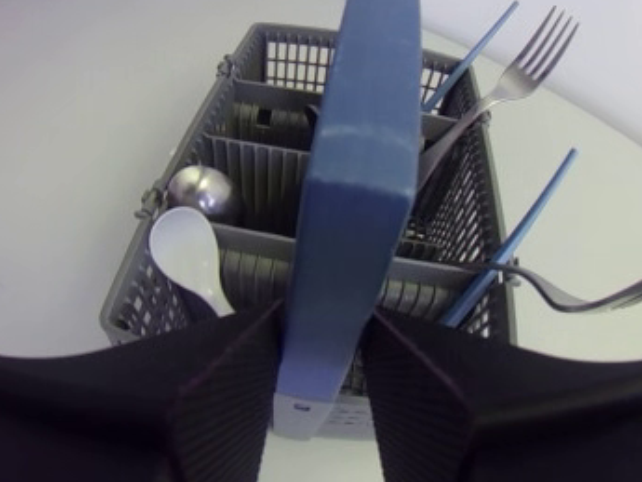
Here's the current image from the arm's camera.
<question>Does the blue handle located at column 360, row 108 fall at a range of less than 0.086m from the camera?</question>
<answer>Yes.</answer>
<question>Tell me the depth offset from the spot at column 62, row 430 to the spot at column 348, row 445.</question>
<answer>0.187m.</answer>
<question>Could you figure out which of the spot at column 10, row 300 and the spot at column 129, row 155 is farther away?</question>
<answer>The spot at column 129, row 155.</answer>
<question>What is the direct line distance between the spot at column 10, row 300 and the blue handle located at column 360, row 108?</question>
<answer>0.300m.</answer>
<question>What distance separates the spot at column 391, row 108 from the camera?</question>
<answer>0.066m.</answer>
